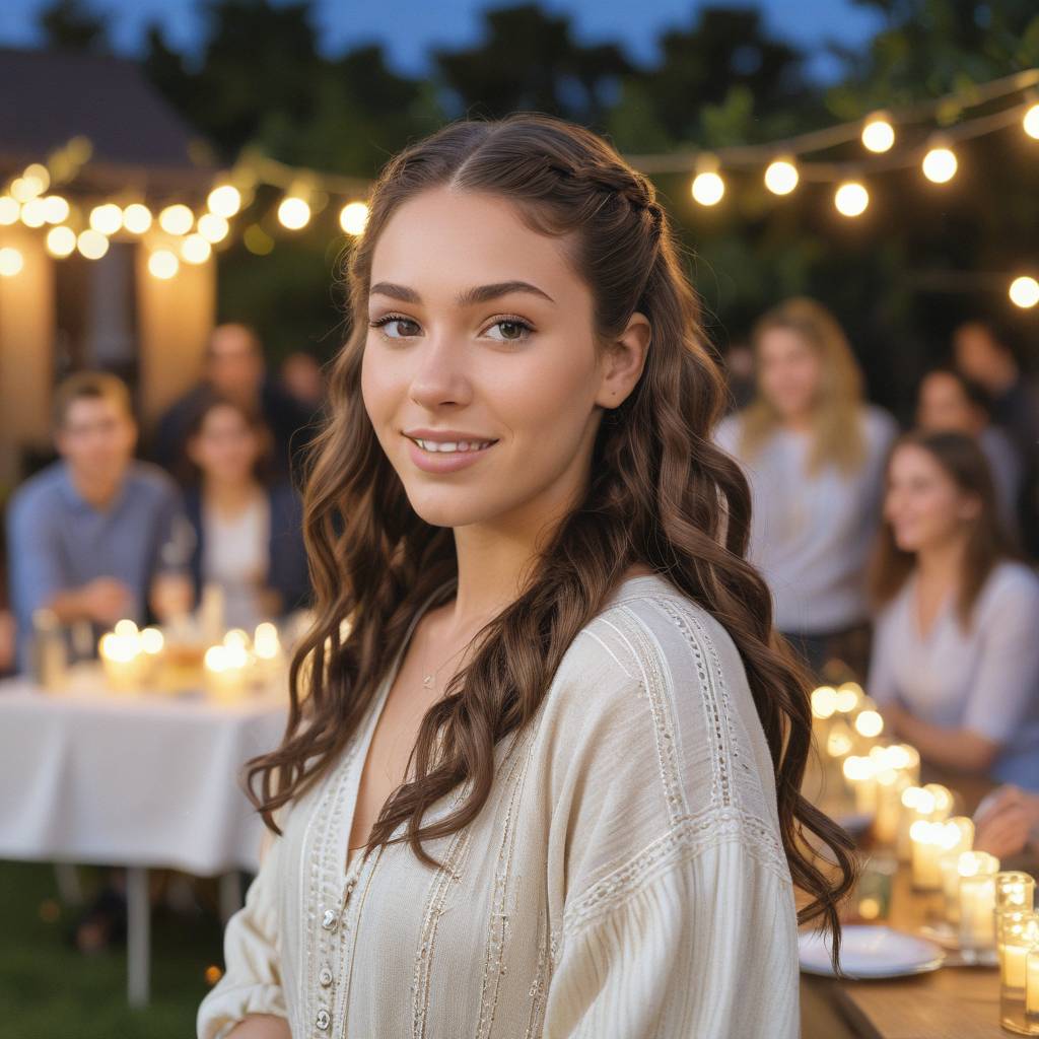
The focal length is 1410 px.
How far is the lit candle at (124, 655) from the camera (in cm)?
427.0
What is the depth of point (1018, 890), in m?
1.901
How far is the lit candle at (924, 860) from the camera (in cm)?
236.7
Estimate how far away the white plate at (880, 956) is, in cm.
200.4
